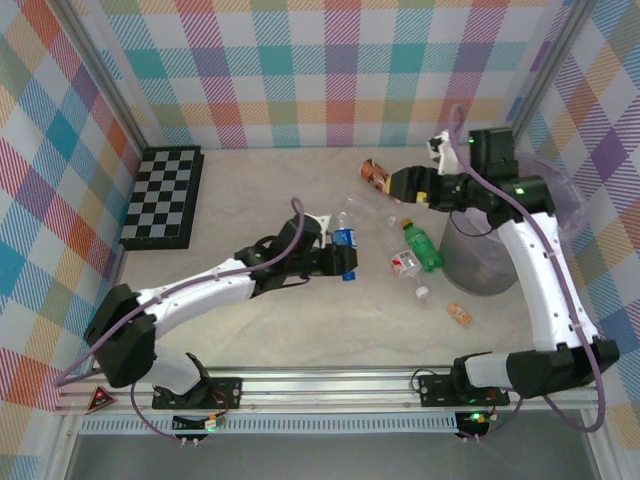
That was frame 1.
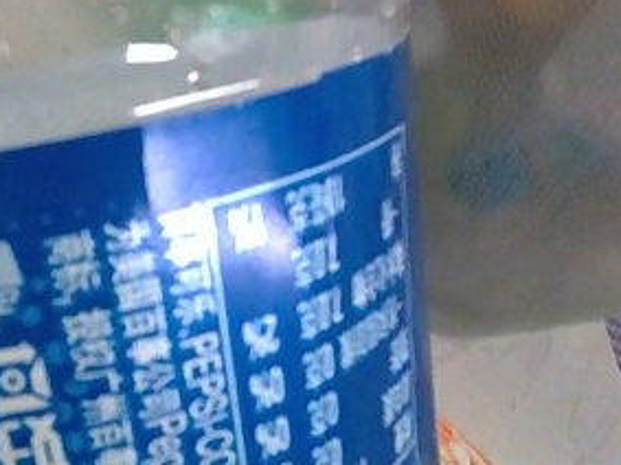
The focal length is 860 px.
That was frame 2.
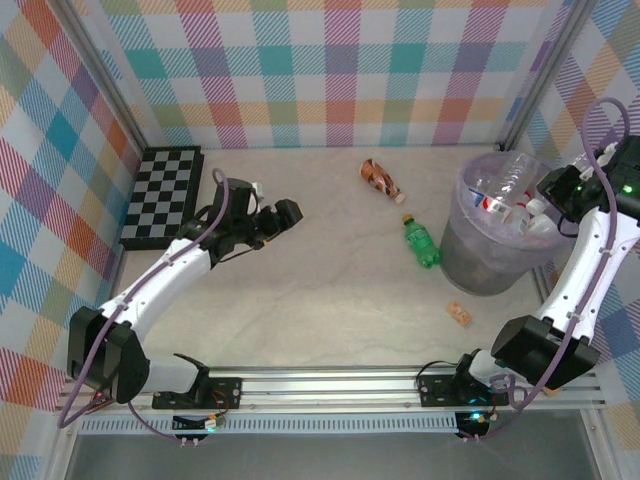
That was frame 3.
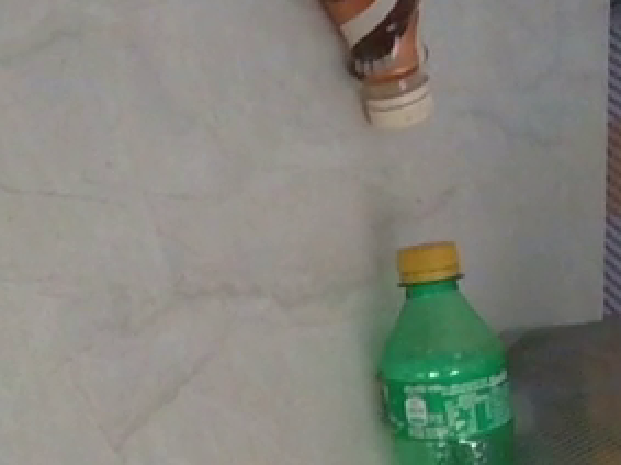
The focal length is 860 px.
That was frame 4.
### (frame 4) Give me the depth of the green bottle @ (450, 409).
0.420 metres

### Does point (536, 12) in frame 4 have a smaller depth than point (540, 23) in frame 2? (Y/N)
N

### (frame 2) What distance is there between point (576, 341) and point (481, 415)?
0.119 metres

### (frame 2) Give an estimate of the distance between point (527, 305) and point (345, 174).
0.330 metres

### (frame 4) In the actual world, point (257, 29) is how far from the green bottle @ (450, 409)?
0.200 metres

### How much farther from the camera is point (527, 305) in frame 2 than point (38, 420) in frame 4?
0.084 metres

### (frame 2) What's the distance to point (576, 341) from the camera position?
0.533 metres

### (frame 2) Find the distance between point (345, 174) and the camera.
0.058 metres

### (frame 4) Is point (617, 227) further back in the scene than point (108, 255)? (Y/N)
Y

